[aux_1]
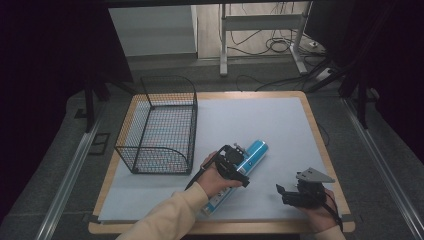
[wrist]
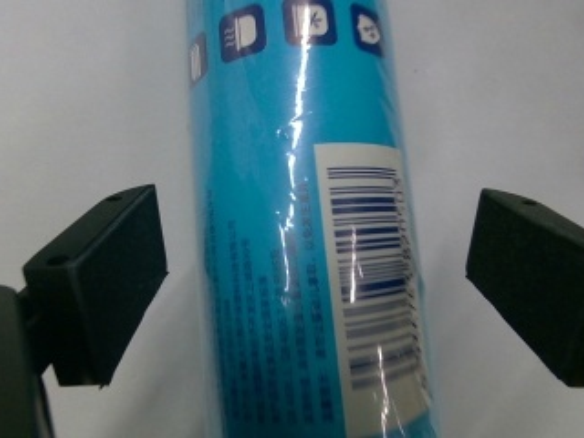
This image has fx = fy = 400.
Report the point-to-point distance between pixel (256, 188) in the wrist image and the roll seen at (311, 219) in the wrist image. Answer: Approx. 13 millimetres.
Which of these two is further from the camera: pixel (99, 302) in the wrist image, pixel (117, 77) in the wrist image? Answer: Pixel (117, 77) in the wrist image.
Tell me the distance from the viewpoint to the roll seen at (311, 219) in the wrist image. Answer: Approx. 82 millimetres.
